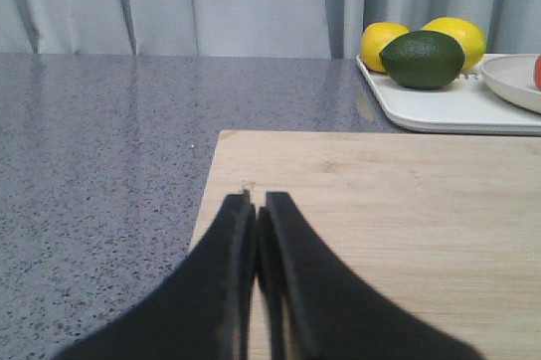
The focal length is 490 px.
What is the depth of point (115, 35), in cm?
68.5
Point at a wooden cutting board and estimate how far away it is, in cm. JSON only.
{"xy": [455, 223], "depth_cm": 26.9}
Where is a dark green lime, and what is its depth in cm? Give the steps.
Location: (422, 59)
Edge pixels: (381, 60), (463, 60)
Apparent span = 463 - 381 = 82 px
Real span ≈ 8.4 cm
Depth = focal length * real span / apparent span = 490 * 8.4 / 82 = 50.2 cm
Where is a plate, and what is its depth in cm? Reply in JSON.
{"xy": [510, 73], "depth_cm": 58.3}
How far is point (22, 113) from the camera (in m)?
0.471
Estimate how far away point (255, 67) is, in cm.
64.6
